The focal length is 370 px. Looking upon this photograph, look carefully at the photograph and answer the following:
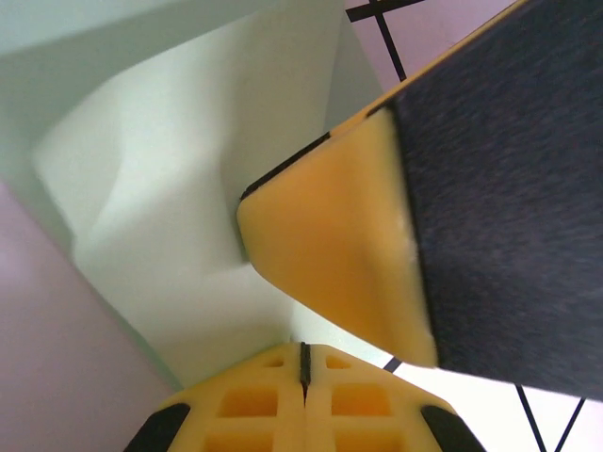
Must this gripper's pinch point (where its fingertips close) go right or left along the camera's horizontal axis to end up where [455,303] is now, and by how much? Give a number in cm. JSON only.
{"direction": "right", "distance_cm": 1.8}

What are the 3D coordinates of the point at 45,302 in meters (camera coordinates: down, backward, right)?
(0.014, -0.068, -0.047)

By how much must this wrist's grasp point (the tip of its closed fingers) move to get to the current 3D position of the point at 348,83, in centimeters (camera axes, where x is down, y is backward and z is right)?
(-7.7, -1.6, 1.3)

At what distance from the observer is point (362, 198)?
46 millimetres

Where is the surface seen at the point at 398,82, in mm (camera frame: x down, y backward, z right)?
(-48, -122, 32)

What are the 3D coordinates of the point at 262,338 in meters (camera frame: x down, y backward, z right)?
(0.027, -0.092, -0.009)

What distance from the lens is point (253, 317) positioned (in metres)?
0.091

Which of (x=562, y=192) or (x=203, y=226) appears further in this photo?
(x=203, y=226)

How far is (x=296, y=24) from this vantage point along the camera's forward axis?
10.0 centimetres

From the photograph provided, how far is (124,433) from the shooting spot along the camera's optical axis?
0.244 ft

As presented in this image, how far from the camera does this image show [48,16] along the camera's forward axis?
7.0cm

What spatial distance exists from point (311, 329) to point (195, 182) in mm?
48

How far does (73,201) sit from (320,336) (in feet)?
0.220

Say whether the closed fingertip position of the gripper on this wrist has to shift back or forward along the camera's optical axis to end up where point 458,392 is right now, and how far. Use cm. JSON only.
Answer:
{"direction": "forward", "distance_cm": 3.8}

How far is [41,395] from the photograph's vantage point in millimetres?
67

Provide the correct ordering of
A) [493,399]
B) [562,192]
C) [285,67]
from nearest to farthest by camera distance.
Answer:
[562,192]
[285,67]
[493,399]

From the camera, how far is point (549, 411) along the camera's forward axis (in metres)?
0.166

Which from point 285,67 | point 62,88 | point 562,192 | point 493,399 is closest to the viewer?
point 562,192

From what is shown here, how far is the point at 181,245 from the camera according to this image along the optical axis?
0.082 meters

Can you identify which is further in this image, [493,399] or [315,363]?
[493,399]

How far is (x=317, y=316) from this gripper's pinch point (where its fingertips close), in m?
0.013

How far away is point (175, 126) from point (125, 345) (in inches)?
1.87

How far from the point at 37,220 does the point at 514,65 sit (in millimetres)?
78

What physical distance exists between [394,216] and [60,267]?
0.063 meters

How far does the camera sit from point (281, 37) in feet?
0.320

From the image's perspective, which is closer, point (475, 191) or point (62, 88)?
point (475, 191)
